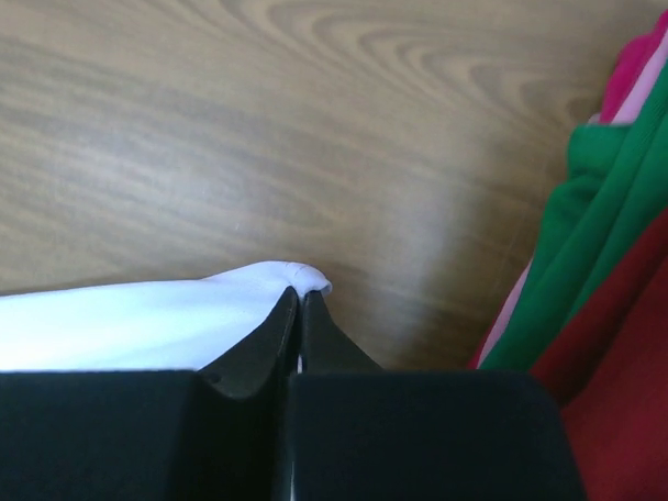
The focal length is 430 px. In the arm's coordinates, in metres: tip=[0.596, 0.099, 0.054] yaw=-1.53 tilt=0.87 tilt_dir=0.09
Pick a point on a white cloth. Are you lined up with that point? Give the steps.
White cloth: at (154, 324)
Where the gripper would land if it went straight down: (309, 286)
Error right in the picture: about -0.066 m
Error up in the picture: about -0.016 m
Picture right, in the arm's axes = (cos(yaw), sin(yaw)) = (cos(-1.53), sin(-1.53)) = (0.041, -0.999)
Picture up, in the arm's axes = (-sin(yaw), cos(yaw)) = (0.999, 0.041)
Move = error right * picture right + error up * picture up = -0.066 * (0.041, -0.999) + (-0.016) * (0.999, 0.041) = (-0.019, 0.065) m
Target = tip + move = (0.596, 0.099) + (-0.019, 0.065) = (0.577, 0.164) m
Distance to move = sqrt((-0.019)^2 + 0.065^2) = 0.068 m
Lined up (within 0.02 m)? 0.068 >= 0.02, so no
